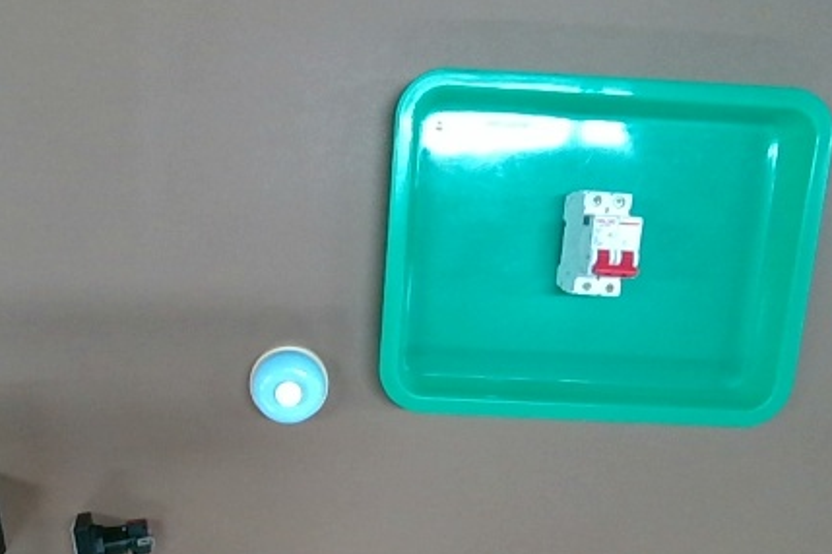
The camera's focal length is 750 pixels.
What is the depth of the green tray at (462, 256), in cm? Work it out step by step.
Real size ≈ 33.6 cm
Opposite edges: (387, 237), (813, 262)
Apparent size = √((813 - 387)² + (262 - 237)²) = 427 px
Depth = focal length · real size / apparent size = 750 · 33.6 / 427 = 59.0 cm
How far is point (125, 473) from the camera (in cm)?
64.1
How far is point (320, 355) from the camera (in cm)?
62.2
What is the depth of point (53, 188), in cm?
59.6
